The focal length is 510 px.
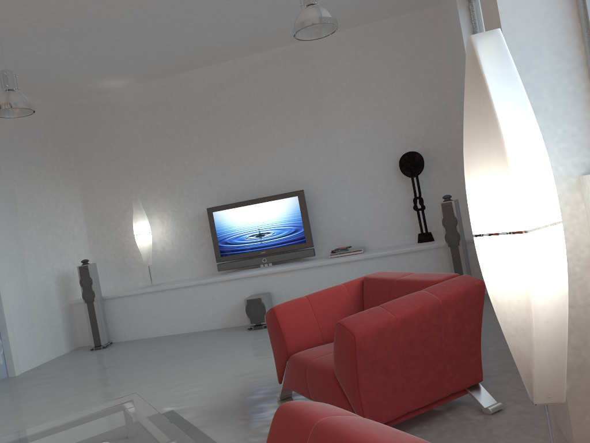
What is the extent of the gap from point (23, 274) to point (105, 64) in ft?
9.13

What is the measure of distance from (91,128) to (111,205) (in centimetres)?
116

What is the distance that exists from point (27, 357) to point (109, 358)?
42.5 inches

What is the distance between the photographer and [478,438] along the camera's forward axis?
2534 mm

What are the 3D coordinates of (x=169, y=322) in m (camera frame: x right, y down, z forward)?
(-1.66, 1.33, 6.74)

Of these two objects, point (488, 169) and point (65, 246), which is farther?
point (65, 246)

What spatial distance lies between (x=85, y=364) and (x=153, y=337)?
1.08 metres

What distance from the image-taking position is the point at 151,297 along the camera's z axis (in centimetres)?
678

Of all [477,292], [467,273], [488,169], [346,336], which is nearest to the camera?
[488,169]

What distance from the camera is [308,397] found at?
119 inches

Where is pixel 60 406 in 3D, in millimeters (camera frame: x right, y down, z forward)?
(-2005, 1586, 4374)

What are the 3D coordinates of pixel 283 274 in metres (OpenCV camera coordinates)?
(-0.14, 0.65, 6.34)

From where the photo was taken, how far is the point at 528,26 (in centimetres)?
218

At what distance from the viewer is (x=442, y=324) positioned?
2.76 meters

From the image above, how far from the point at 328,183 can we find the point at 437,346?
4185 millimetres

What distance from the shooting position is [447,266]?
588 centimetres

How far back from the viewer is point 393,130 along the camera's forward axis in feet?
21.4

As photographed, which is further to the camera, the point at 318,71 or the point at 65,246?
the point at 65,246

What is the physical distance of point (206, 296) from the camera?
6.60m

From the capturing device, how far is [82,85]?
6.90 m

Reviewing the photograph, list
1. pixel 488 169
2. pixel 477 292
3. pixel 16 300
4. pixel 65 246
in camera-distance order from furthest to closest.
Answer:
pixel 65 246, pixel 16 300, pixel 477 292, pixel 488 169

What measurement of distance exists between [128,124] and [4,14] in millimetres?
2832
